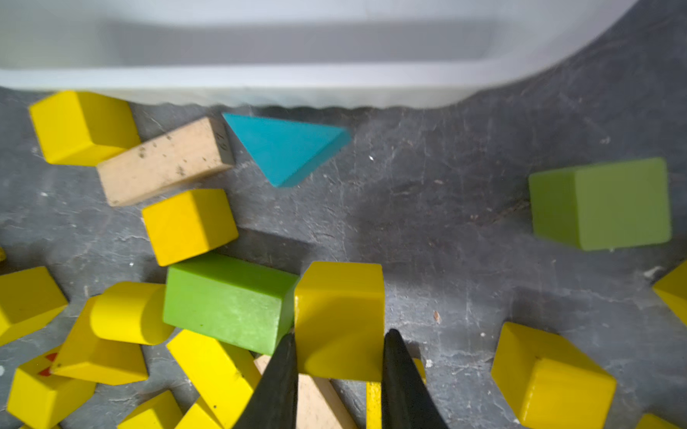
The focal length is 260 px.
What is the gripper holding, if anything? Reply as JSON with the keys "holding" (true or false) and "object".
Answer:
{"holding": true, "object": "yellow block"}
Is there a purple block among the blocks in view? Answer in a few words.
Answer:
No, none are purple.
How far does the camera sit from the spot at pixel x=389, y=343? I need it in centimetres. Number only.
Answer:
8.7
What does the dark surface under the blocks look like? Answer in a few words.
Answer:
Mottled, with scuffs and specks
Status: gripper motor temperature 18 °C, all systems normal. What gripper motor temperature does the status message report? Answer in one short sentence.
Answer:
The gripper motor temperature is 18 °C.
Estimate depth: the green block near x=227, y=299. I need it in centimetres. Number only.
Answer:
12.4
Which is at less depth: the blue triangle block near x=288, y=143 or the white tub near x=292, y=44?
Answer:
blue triangle block
